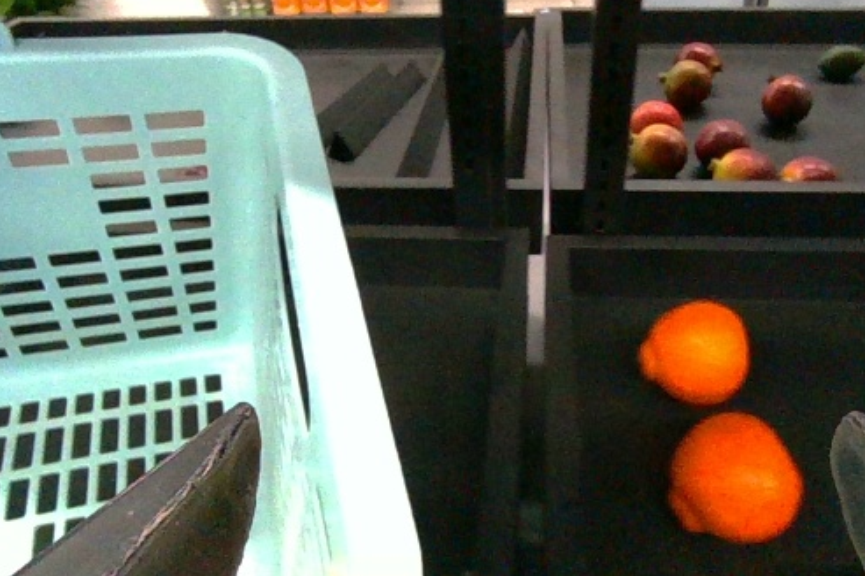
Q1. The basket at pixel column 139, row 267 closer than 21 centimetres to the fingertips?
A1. no

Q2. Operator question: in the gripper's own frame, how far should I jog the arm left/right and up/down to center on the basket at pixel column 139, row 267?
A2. 19.3 centimetres to the left, 11.0 centimetres down

